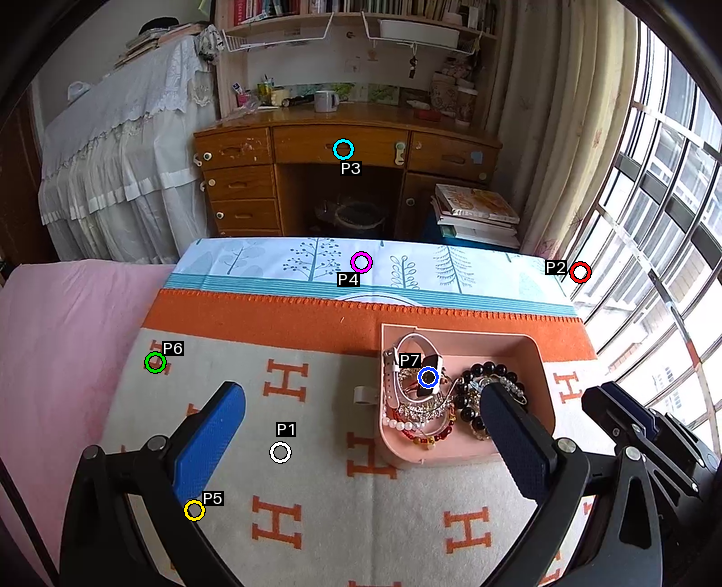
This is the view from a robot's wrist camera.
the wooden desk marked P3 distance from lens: 88 cm.
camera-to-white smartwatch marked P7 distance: 26 cm.
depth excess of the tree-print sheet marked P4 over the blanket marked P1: 17 cm.
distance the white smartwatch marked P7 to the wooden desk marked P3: 89 cm.
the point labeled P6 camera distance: 27 cm.
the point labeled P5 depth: 17 cm.
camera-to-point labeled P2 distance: 74 cm.
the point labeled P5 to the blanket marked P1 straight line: 11 cm.
